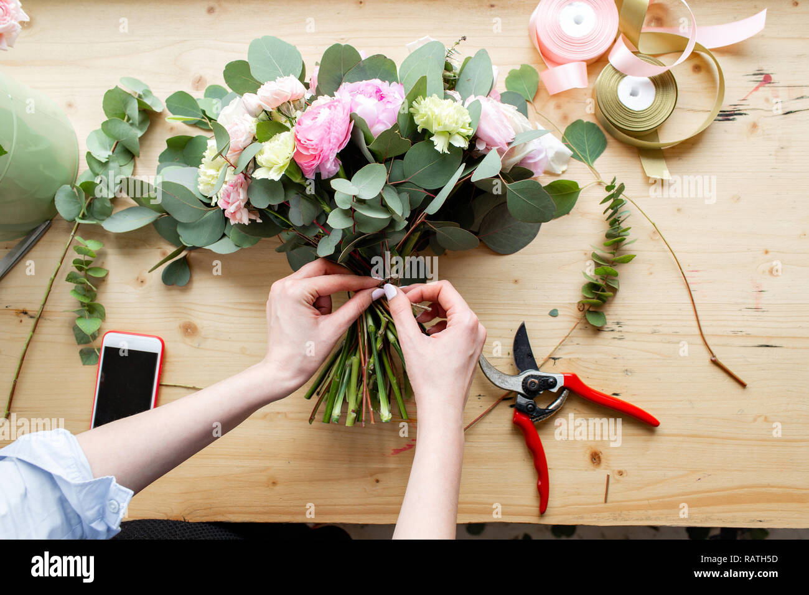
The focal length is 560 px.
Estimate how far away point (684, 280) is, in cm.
66.0
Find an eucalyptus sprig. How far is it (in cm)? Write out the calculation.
Pixel: (100, 193)
Endpoints: (83, 363), (129, 79)
Size in the image = sqrt((129 - 83)^2 + (363 - 79)^2) = 288 px
Actual size: about 34.0 cm
Distance from the camera = focal length * actual size / size in the image = 560 * 34.0 / 288 = 66.1 cm
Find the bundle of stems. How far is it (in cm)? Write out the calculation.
Pixel: (363, 373)
Endpoints: (338, 422), (388, 310)
Size in the image = sqrt((388 - 338)^2 + (422 - 310)^2) = 123 px
Actual size: about 13.5 cm
Distance from the camera = focal length * actual size / size in the image = 560 * 13.5 / 123 = 61.5 cm
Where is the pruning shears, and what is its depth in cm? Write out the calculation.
Pixel: (536, 412)
Endpoints: (480, 356), (657, 426)
Size in the image = sqrt((657 - 480)^2 + (426 - 356)^2) = 190 px
Actual size: about 21.5 cm
Distance from the camera = focal length * actual size / size in the image = 560 * 21.5 / 190 = 63.4 cm
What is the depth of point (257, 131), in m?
0.502
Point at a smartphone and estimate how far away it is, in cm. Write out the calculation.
Pixel: (126, 376)
Endpoints: (108, 422), (142, 334)
Size in the image = sqrt((142 - 108)^2 + (422 - 334)^2) = 94 px
Actual size: about 11.3 cm
Distance from the camera = focal length * actual size / size in the image = 560 * 11.3 / 94 = 67.3 cm
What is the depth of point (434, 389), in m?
0.515
